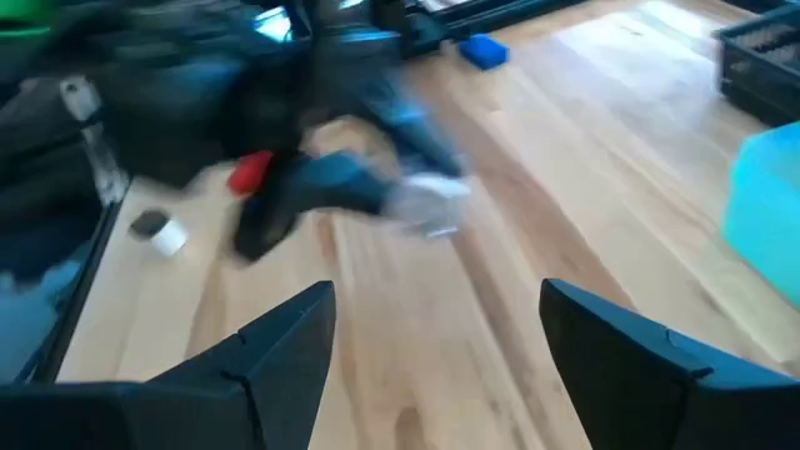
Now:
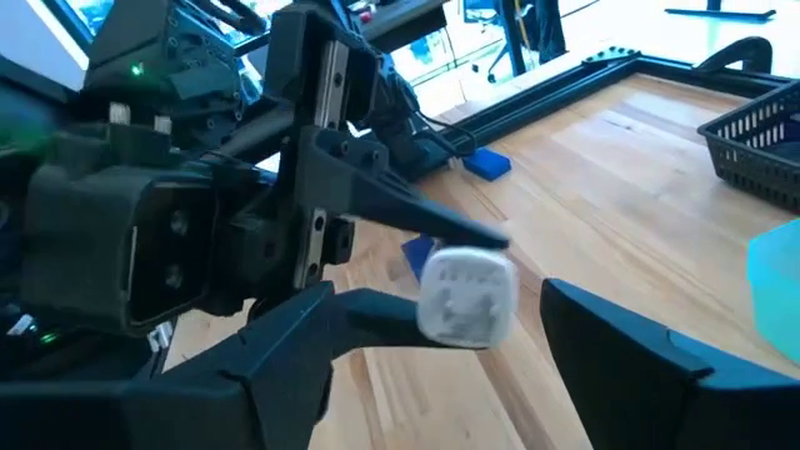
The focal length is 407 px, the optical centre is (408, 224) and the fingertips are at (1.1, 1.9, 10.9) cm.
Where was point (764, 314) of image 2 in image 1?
[737, 216]
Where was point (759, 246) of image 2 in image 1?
[754, 148]
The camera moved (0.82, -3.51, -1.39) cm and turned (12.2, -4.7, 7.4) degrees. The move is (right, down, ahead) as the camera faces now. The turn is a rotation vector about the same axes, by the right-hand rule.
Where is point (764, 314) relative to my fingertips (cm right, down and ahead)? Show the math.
Match in image 1: (737, 216)
Lens distortion: small
Without the rotation = (737, 216) rotated by (-12.2, 4.7, -7.4) degrees = (801, 257)
Parallax in y = 257 - 314 = -57 px
Pixels from centre = 257 - 224 = 33 px
Depth = (focal length * move down - pixels from centre * move ahead) / parallax = (407 * (-3.51) - 33 * (-1.39)) / (-57) = (-1428.57 - (-45.87)) / (-57) = -1382.7 / (-57) = 24.3 cm
Right of the camera ~ 21.6 cm
Down from the camera ~ 5.4 cm
Offset = (right, down, depth) - fingertips = (21.6, 5.4, 24.3) - (1.1, 1.9, 10.9) = (20.5, 3.5, 13.4) cm
Between the fingers? no
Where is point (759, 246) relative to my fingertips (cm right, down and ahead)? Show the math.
Match in image 1: (754, 148)
Lens distortion: small
Without the rotation = (754, 148) rotated by (-12.2, 4.7, -7.4) degrees = (796, 185)
Parallax in y = 185 - 246 = -61 px
Pixels from centre = 185 - 224 = -39 px
Depth = (focal length * move down - pixels from centre * move ahead) / parallax = (407 * (-3.51) - (-39) * (-1.39)) / (-61) = (-1428.57 - 54.21) / (-61) = -1482.78 / (-61) = 24.3 cm
Right of the camera ~ 21.3 cm
Down from the camera ~ 1.3 cm
Offset = (right, down, depth) - fingertips = (21.3, 1.3, 24.3) - (1.1, 1.9, 10.9) = (20.2, -0.6, 13.4) cm
Between the fingers? no
